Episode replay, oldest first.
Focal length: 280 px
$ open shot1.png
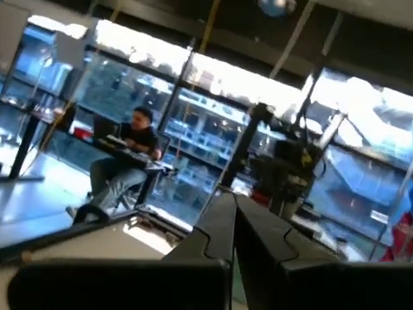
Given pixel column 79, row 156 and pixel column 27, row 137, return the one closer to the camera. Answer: Should be pixel column 27, row 137.
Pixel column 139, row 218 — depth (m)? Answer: That's 0.81 metres.
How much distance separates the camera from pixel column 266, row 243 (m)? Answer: Roughly 0.07 metres from the viewpoint.
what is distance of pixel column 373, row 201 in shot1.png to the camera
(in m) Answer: Approximately 3.07 metres.
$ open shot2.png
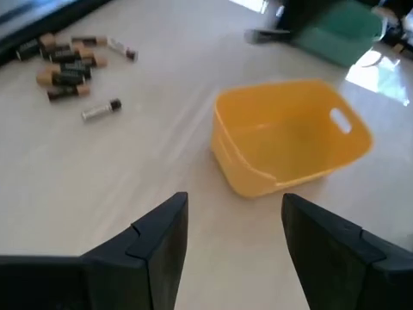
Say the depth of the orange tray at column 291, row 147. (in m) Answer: Somewhere near 0.32 metres.
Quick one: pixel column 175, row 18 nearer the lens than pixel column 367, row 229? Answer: Nope
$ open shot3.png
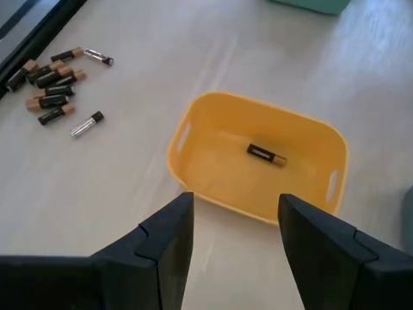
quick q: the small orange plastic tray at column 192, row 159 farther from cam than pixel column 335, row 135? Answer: Yep
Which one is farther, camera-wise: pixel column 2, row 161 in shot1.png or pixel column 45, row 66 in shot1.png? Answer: Farther: pixel column 45, row 66 in shot1.png
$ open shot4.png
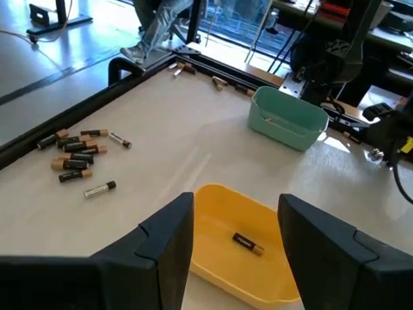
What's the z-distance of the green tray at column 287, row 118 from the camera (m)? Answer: About 0.63 metres.
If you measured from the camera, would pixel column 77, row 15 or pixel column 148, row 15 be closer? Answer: Pixel column 148, row 15 is the nearer one.
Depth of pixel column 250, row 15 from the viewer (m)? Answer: Looks like 3.12 metres.
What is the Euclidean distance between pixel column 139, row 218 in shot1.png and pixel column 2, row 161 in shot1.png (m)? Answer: I'd say 3.04 metres.
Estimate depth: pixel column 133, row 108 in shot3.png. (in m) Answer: Somewhere near 0.35 metres.
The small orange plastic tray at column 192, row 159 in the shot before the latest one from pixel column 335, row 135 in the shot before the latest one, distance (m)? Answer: Somewhere around 0.15 metres.
